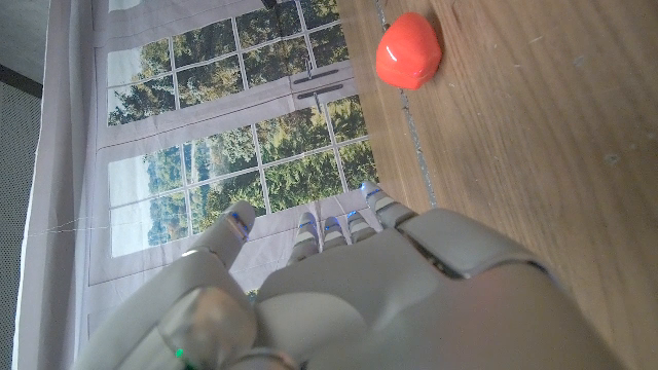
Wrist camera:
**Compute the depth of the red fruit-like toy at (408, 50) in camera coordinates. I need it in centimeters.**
20.7 cm

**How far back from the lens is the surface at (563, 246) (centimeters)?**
13.6 cm

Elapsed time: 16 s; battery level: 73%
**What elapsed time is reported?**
16 s

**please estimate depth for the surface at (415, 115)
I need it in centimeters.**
29.5 cm

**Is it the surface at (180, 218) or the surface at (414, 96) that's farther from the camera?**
the surface at (180, 218)

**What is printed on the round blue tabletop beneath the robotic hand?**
The tabletop is brown, not blue.

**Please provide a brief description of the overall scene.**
A grey robotic hand with several fingers extends over a brown, wood-grained surface on which a glossy, rounded red-orange object rests. Beside the surface hangs a pale fabric backdrop printed with paned windows or doors that look out onto green trees.

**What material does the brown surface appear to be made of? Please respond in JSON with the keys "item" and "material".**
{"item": "brown surface", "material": "wood"}

